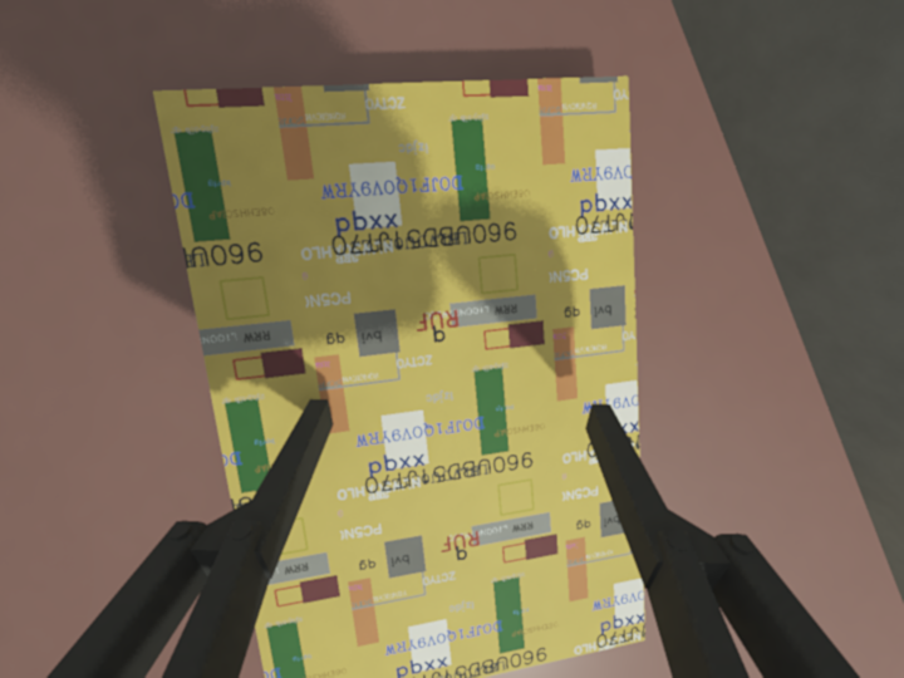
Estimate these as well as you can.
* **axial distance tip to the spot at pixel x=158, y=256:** 4 cm
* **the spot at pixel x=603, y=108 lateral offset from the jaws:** 5 cm right
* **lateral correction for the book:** left
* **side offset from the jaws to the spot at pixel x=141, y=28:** 12 cm left
